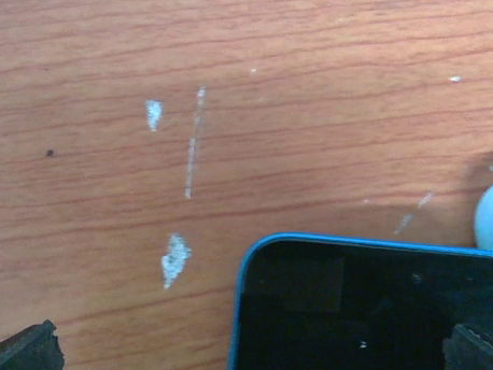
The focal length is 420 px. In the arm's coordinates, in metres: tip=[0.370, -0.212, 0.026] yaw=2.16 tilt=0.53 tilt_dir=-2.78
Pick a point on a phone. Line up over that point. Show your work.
Phone: pixel (343, 319)
Going straight down, the gripper lands at: (249, 344)
Error right in the picture ≈ 0.023 m
Error up in the picture ≈ 0.005 m
Picture right, in the arm's axes = (cos(yaw), sin(yaw)) = (cos(2.16), sin(2.16)) = (-0.556, 0.831)
Picture up, in the arm's axes = (-sin(yaw), cos(yaw)) = (-0.831, -0.556)
Move = error right × picture right + error up × picture up = 0.023 × (-0.556, 0.831) + 0.005 × (-0.831, -0.556) = (-0.017, 0.016) m
Target = tip + move = (0.370, -0.212) + (-0.017, 0.016) = (0.353, -0.196) m
Distance to move = √((-0.017)² + 0.016²) = 0.023 m
Already lined up (within 0.02 m)? 0.023 ≥ 0.02, so no
